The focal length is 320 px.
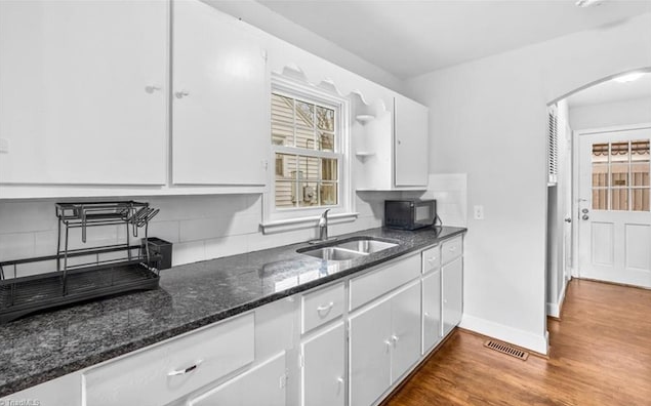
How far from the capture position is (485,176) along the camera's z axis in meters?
2.84

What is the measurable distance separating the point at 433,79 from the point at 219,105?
95.9 inches

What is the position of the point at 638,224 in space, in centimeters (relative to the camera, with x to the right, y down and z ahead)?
(398, 27, 407)

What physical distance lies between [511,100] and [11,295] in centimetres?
328

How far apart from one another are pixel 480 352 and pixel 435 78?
2.48 meters

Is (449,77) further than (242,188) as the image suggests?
Yes

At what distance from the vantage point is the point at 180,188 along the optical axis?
1.31 meters

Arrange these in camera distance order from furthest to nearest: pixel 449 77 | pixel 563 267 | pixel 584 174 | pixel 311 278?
1. pixel 584 174
2. pixel 563 267
3. pixel 449 77
4. pixel 311 278

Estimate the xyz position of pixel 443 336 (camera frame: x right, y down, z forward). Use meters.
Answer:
(0.96, 1.09, 2.59)

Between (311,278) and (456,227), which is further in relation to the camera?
(456,227)

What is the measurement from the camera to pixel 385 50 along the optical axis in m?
2.66

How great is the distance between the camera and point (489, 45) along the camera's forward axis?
258cm

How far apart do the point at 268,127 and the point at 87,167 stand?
0.80 m

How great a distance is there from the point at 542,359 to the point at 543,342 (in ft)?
0.44

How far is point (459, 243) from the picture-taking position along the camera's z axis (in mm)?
2882

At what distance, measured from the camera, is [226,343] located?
1.08 metres

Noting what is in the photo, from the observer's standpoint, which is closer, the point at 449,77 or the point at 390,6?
the point at 390,6

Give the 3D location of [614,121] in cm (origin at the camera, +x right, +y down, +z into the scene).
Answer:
(383, -108, 424)

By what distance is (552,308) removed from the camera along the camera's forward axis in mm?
3262

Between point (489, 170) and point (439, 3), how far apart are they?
4.80ft

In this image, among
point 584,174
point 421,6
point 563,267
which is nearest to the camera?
point 421,6

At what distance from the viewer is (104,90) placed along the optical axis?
1083 mm

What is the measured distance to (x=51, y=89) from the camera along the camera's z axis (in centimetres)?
99
